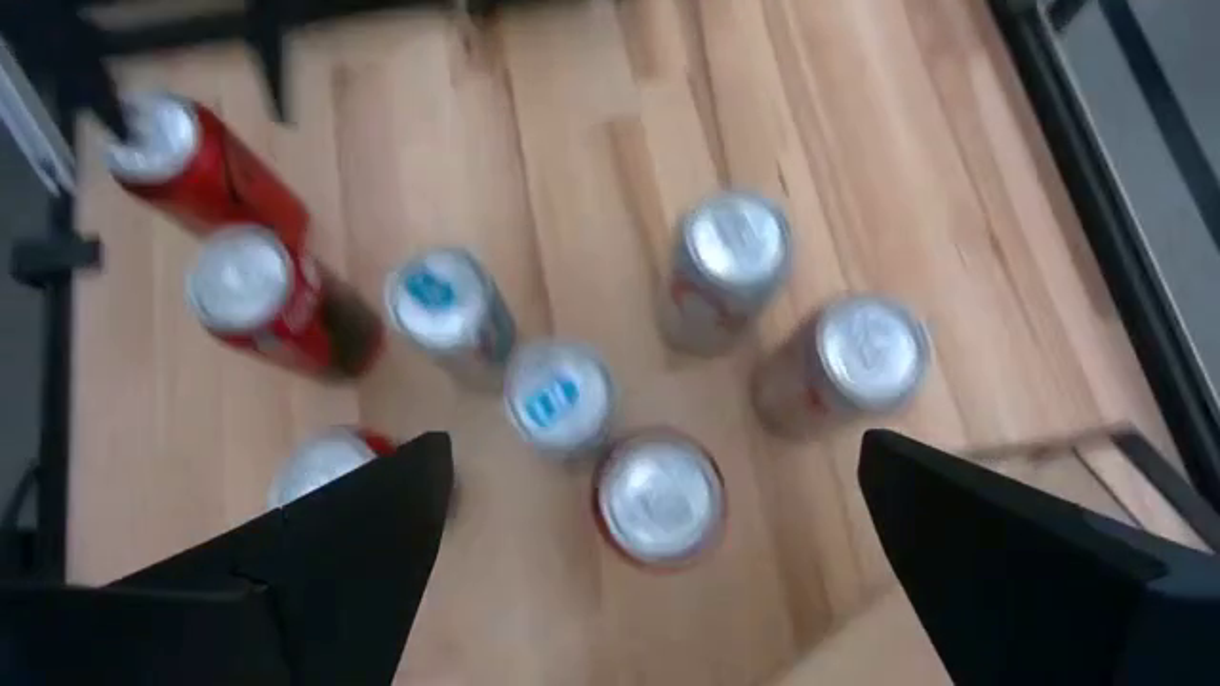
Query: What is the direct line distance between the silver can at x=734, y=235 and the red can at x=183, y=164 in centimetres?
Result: 30 centimeters
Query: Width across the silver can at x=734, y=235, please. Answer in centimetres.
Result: 5 centimeters
